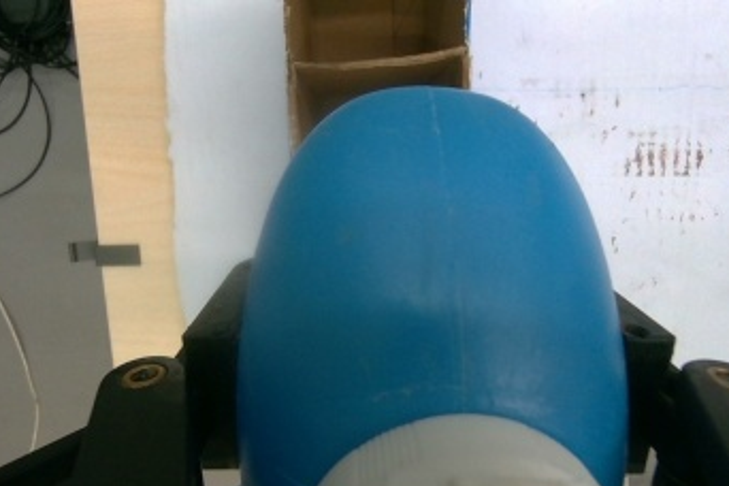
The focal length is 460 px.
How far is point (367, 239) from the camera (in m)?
0.070
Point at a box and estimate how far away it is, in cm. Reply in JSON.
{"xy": [367, 45], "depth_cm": 40.5}
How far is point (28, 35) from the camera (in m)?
1.033
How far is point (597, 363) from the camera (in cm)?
6.9
